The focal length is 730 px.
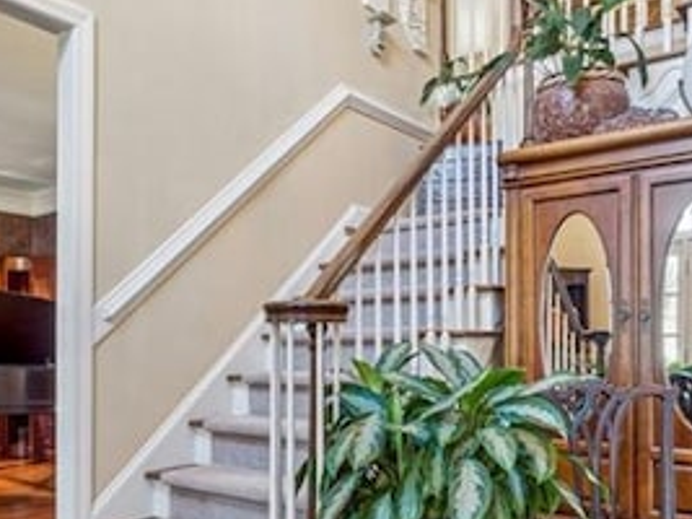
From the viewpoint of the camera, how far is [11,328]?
4813 millimetres

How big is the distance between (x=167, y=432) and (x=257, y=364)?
2.06 feet

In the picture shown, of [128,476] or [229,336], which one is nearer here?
[128,476]

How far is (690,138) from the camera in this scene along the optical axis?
2.72 meters

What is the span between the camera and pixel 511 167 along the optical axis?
3138mm

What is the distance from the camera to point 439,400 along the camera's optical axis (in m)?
1.86

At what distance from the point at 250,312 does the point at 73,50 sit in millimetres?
1374

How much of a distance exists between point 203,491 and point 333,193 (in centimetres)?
203

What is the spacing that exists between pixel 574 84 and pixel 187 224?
1.74 m

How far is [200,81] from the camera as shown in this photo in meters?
3.49

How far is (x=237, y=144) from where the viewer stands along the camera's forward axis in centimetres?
364

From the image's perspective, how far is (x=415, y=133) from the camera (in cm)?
501

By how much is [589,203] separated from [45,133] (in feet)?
14.7

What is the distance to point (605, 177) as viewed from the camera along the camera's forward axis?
9.53 feet

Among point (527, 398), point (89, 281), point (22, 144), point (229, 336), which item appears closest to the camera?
point (527, 398)

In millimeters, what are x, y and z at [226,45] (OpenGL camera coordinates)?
(-582, 999, -3655)

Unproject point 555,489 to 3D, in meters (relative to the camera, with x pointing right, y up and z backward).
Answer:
(0.53, -0.59, -1.82)

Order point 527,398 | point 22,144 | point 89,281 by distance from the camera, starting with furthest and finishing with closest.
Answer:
point 22,144
point 89,281
point 527,398

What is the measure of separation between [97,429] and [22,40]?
2457 millimetres

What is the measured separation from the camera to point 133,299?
2971mm

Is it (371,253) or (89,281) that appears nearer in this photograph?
(89,281)

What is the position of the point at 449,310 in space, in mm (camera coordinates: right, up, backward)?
(441, -234, -3163)
